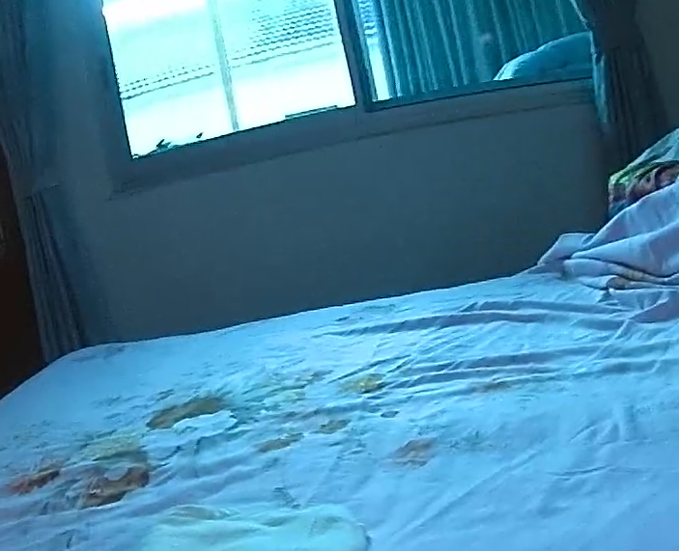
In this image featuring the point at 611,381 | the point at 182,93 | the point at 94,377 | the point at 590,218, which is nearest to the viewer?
the point at 611,381

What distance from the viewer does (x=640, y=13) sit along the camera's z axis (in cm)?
203.8

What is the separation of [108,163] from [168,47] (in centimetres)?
46.2

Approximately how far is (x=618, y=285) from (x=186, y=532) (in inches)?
32.81

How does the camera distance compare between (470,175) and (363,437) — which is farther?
(470,175)

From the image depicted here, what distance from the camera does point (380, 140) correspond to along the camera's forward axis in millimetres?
2238

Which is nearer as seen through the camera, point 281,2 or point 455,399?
point 455,399

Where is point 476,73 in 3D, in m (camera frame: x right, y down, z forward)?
(0.458, -0.699, 2.375)

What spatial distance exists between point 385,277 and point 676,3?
1.309 meters

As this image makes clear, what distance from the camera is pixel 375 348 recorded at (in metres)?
1.162

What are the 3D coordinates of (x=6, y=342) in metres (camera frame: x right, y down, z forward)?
(-1.227, 0.210, 2.454)

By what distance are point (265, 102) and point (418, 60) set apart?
21.17 inches

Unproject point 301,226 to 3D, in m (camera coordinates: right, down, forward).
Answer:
(-0.119, -0.157, 2.283)

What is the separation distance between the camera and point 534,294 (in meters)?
1.311

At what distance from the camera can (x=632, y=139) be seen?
2044 millimetres

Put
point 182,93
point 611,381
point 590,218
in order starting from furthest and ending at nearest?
point 182,93, point 590,218, point 611,381

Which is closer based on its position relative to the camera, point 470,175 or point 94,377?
point 94,377

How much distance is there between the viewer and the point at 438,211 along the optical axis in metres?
2.228

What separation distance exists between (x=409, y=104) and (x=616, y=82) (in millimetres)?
656

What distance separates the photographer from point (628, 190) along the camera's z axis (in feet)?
4.353

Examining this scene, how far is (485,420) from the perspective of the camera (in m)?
0.758

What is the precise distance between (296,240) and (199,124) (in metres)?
0.577

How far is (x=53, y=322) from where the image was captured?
2292mm
